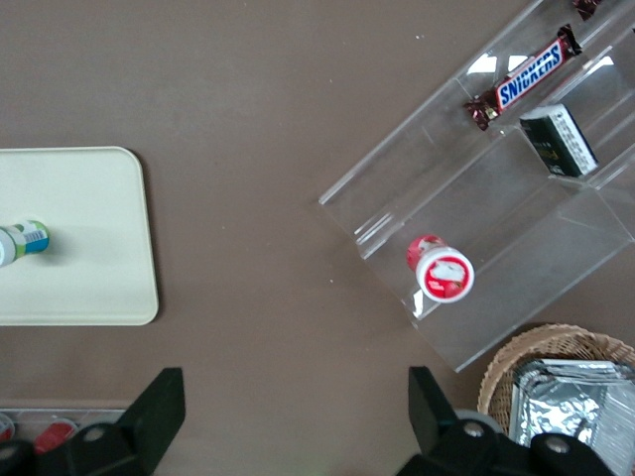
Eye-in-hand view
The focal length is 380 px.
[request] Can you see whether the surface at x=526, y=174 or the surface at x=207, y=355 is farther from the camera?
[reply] The surface at x=207, y=355
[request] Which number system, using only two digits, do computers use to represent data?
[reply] Binary
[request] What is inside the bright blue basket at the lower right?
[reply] The basket is tan, not blue.
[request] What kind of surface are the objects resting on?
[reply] They are on a plain brownish-grey surface.
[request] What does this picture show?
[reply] It shows a robot gripper's view from above of sweets and small containers, some in a clear divided tray and one on a white tray, with a foil-wrapped package in a wicker basket.
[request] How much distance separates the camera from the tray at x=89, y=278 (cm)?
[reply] Approx. 57.4 cm
